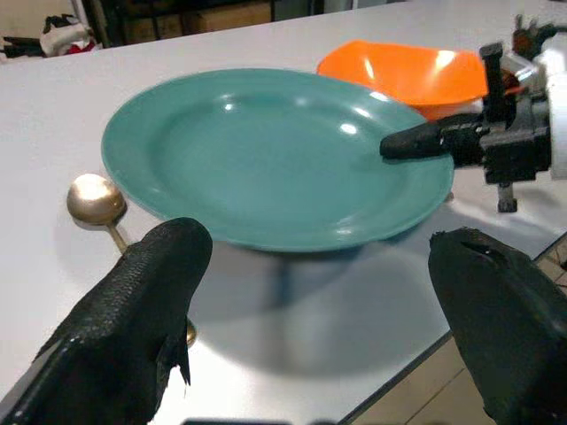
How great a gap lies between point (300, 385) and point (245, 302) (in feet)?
0.182

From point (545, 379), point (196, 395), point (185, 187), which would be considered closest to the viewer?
point (545, 379)

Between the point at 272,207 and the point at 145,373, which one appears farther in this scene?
the point at 272,207

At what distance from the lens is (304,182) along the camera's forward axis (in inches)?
9.76

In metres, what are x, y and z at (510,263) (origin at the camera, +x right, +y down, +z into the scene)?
(0.044, 0.010, 0.073)

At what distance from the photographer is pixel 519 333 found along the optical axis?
67 mm

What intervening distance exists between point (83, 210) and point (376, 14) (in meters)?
0.791

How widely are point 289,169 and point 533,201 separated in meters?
0.206

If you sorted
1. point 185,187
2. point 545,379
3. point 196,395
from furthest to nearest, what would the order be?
1. point 185,187
2. point 196,395
3. point 545,379

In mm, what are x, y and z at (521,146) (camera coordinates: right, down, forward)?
(128, -38, 199)

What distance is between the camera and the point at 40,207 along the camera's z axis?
268 mm

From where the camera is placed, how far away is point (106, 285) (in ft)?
0.216

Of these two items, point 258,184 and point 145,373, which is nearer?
point 145,373

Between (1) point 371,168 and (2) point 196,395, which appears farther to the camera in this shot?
(1) point 371,168

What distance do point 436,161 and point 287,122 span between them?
0.395 ft

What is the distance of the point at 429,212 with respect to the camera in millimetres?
189

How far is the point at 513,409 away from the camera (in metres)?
0.068

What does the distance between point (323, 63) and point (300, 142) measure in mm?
141

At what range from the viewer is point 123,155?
21.2 centimetres

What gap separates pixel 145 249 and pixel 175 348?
0.022 meters

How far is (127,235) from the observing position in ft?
0.795

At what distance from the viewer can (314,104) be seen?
0.986ft

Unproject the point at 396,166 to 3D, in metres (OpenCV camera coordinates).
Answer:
(0.074, -0.034, 0.252)
